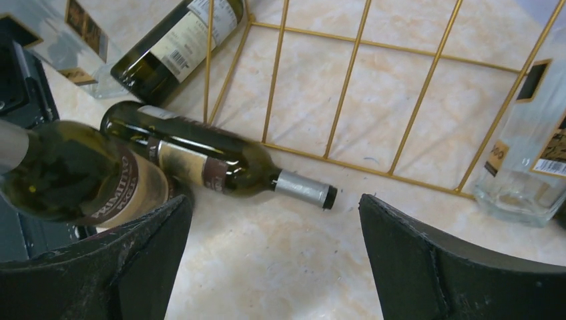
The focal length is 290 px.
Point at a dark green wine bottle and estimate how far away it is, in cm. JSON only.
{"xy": [77, 180], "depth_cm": 19.1}
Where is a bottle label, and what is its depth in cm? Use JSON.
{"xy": [179, 49], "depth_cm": 37.7}
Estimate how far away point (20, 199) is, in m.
0.178
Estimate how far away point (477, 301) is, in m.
0.062
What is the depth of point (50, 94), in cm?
44.4
